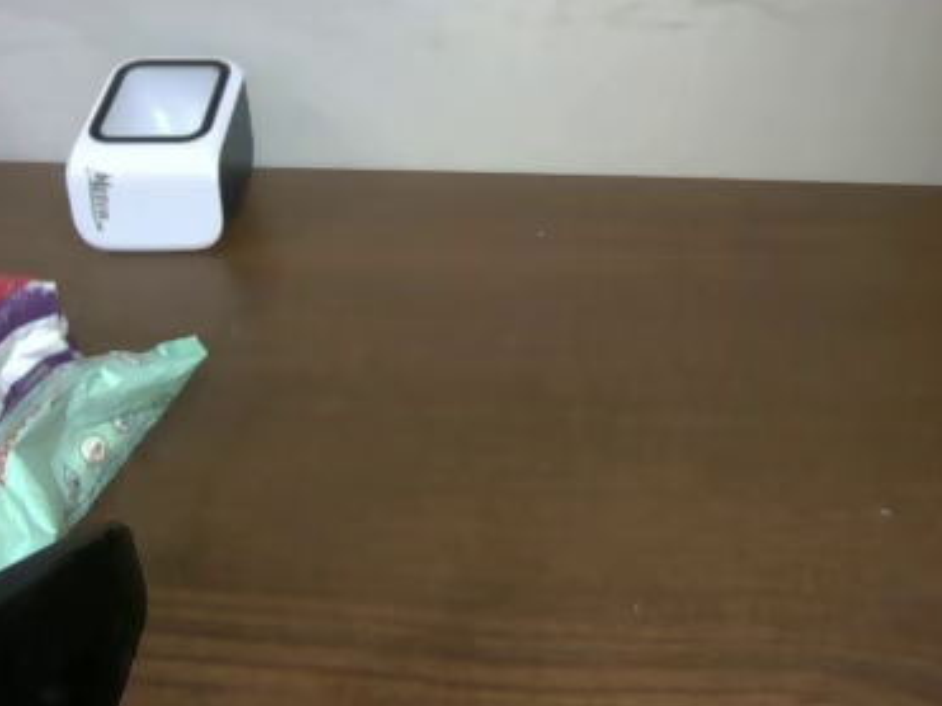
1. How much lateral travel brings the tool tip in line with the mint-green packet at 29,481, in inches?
left: 7.3
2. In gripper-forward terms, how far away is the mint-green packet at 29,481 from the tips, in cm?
15.8
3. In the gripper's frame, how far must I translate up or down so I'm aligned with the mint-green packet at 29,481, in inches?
down: 4.7
